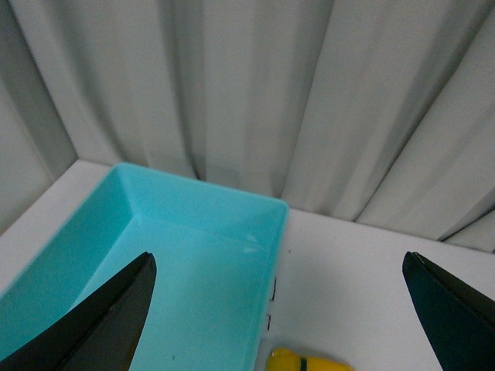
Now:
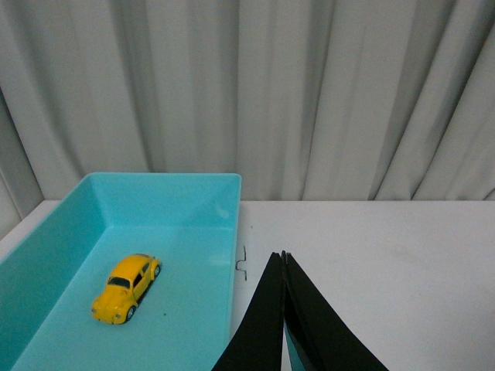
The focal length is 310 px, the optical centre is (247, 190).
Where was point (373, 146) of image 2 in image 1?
[471, 194]
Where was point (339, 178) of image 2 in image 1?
[411, 214]
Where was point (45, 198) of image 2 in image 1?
[78, 157]
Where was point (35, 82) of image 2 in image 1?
[62, 43]
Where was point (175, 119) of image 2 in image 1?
[224, 114]
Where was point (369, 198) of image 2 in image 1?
[439, 238]
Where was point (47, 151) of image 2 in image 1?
[79, 116]
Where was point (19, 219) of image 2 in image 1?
[50, 183]
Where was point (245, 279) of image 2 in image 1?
[268, 328]
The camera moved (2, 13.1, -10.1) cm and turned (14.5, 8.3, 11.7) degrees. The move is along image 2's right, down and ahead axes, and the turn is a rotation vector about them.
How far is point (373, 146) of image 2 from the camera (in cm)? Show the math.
Match in image 1: (471, 194)
Lens distortion: small
Corrected for the turn = (471, 194) rotated by (-14.5, -8.3, -11.7) degrees = (416, 231)
Parallax in y = 231 - 146 = 85 px
Pixels from centre = 231 - 190 = 41 px
Depth = (focal length * move down - pixels from centre * move ahead) / parallax = (310 * 13.1 - 41 * (-10.1)) / 85 = (4061 - (-414.1)) / 85 = 4475.1 / 85 = 52.6 cm
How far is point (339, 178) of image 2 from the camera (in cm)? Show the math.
Match in image 1: (411, 214)
Lens distortion: small
Corrected for the turn = (411, 214) rotated by (-14.5, -8.3, -11.7) degrees = (372, 262)
Parallax in y = 262 - 178 = 84 px
Pixels from centre = 262 - 190 = 72 px
Depth = (focal length * move down - pixels from centre * move ahead) / parallax = (310 * 13.1 - 72 * (-10.1)) / 84 = (4061 - (-727.2)) / 84 = 4788.2 / 84 = 57.0 cm
